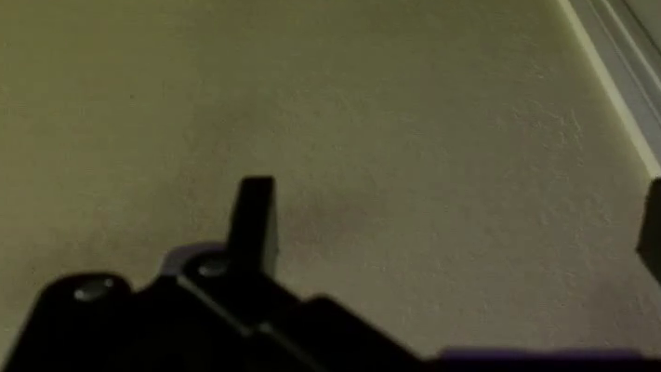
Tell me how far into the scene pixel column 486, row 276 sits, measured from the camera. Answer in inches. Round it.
18
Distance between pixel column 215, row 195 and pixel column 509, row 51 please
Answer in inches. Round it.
13
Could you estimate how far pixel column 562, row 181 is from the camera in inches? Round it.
21
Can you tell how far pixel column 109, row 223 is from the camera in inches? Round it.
20
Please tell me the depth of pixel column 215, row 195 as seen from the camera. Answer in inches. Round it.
21
